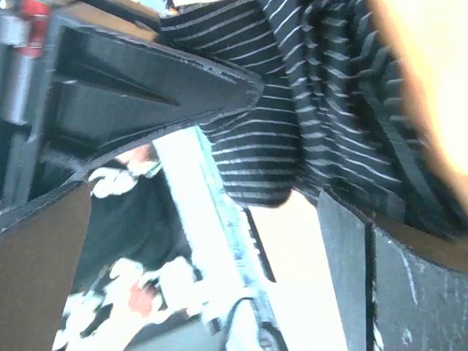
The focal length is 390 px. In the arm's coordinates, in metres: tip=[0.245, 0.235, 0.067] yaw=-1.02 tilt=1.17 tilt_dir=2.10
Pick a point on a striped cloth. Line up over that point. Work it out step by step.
Striped cloth: at (327, 129)
Where the gripper would land: (267, 169)
Error right in the image ≈ 0.011 m
Error up in the image ≈ 0.027 m
Image right, in the arm's axes = (cos(yaw), sin(yaw)) = (cos(-1.02), sin(-1.02)) = (0.523, -0.852)
Image up, in the arm's axes = (-sin(yaw), cos(yaw)) = (0.852, 0.523)
Move = error right · image right + error up · image up = 0.011 · (0.523, -0.852) + 0.027 · (0.852, 0.523) = (0.029, 0.005) m
Goal = tip + move = (0.245, 0.235) + (0.029, 0.005) = (0.274, 0.240) m
Distance to move = √(0.029² + 0.005²) = 0.029 m
Lined up to begin with (within 0.02 m)? 0.029 ≥ 0.02, so no
